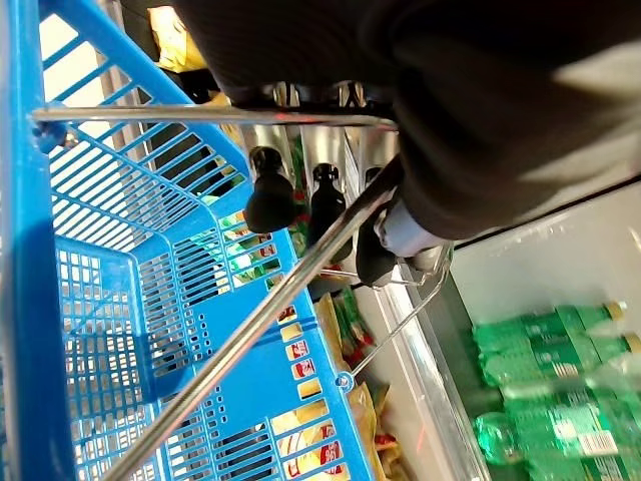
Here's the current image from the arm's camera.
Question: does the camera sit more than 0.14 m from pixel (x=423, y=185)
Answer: Nope

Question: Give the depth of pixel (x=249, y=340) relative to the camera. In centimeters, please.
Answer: 8.7 cm

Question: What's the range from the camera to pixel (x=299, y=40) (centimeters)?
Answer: 6.4 cm

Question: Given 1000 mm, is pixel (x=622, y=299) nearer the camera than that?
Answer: Yep

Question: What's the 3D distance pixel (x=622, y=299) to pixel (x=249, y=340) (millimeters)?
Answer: 658 mm

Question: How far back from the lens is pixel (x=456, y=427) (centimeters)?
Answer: 43.0 cm

